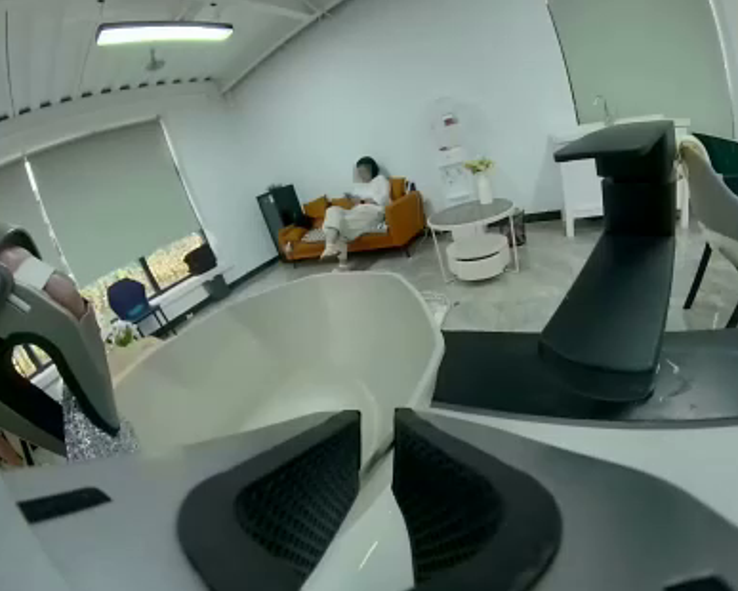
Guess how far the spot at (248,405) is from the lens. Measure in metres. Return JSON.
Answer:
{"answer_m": 0.31}
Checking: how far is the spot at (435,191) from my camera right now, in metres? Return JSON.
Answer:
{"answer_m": 2.74}
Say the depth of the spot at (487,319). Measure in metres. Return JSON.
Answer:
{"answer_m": 1.50}
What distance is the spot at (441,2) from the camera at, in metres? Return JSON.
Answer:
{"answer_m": 1.74}
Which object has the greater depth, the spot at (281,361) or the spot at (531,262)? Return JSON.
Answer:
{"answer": "spot at (531,262)"}
